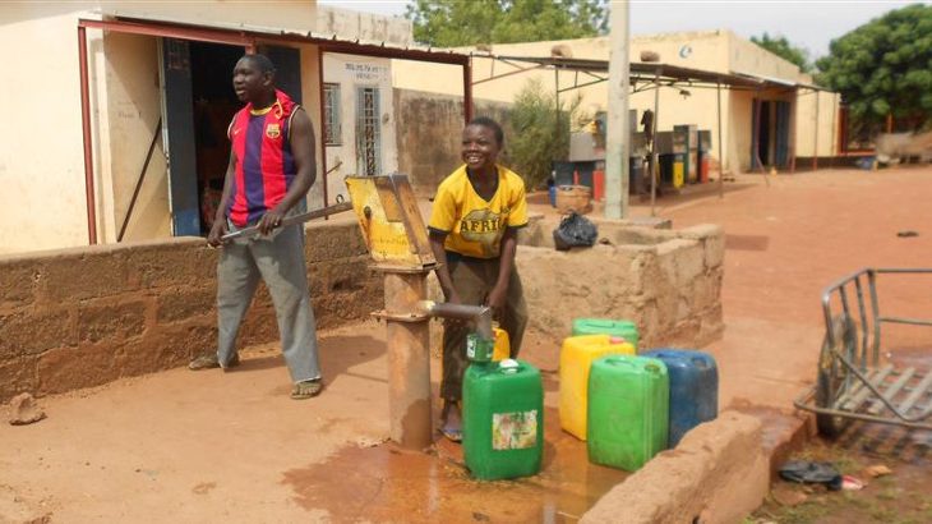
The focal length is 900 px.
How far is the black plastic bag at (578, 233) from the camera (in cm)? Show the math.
Edge pixels: (552, 232), (598, 232)
Physical size: about 28.7 cm
Size in the image = 598 - 552 = 46 px
Distance from the camera = focal length * physical size / size in the image = 900 * 28.7 / 46 = 561.5 cm
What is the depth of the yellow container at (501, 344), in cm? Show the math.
Edge pixels: (500, 327), (500, 361)
Physical size: about 15.4 cm
Size in the image = 361 - 327 = 34 px
Distance from the camera = focal length * physical size / size in the image = 900 * 15.4 / 34 = 407.6 cm
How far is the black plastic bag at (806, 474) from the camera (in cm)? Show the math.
Edge pixels: (779, 468), (842, 479)
Physical size: about 30.7 cm
Size in the image = sqrt((842 - 779)^2 + (479 - 468)^2) = 64 px
Distance from the camera = focal length * physical size / size in the image = 900 * 30.7 / 64 = 431.7 cm
